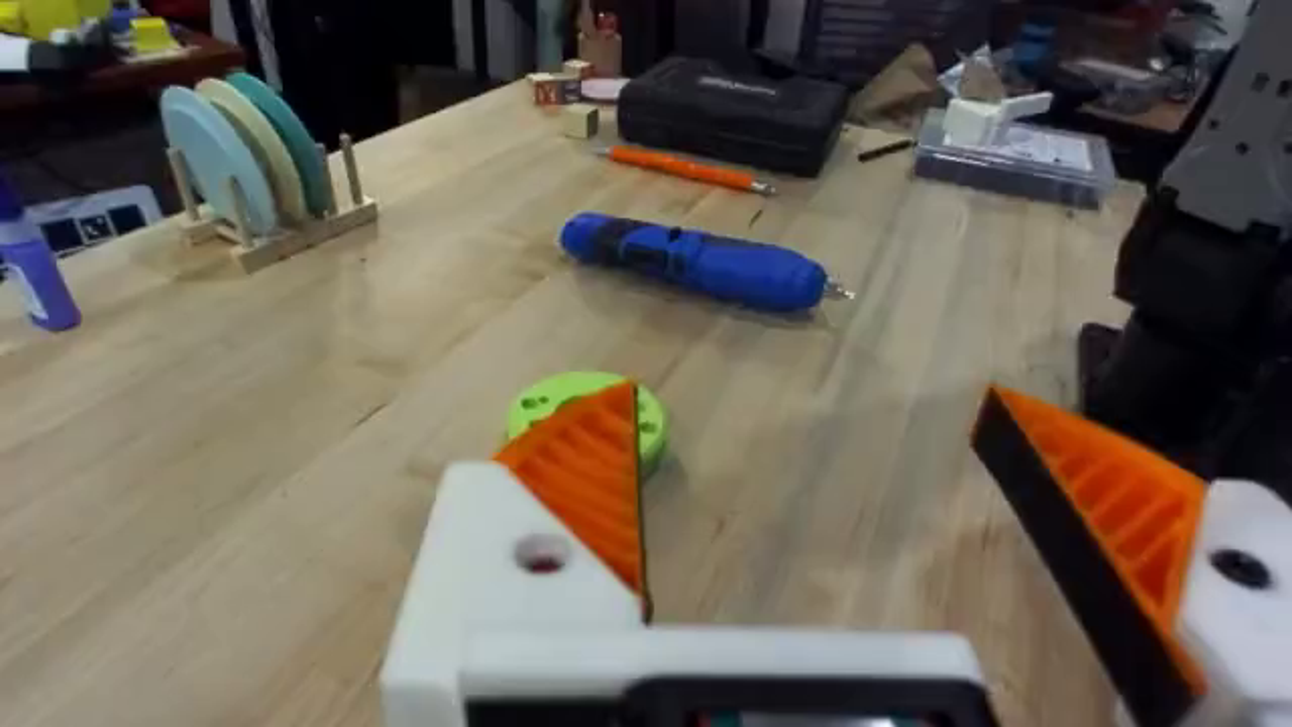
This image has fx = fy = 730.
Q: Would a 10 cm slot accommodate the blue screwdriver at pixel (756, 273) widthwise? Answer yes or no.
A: yes
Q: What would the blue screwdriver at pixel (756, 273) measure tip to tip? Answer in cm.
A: Probably 23.2 cm.
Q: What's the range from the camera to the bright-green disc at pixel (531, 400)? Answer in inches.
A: Around 16.5 in.
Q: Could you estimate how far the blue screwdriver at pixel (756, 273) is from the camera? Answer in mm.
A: The depth is 528 mm.
